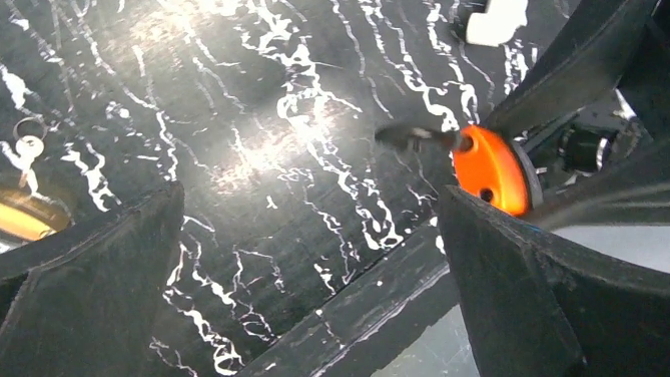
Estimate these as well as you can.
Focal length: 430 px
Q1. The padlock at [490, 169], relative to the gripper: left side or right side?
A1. Right.

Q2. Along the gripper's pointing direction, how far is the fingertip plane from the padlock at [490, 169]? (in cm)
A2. 3 centimeters.

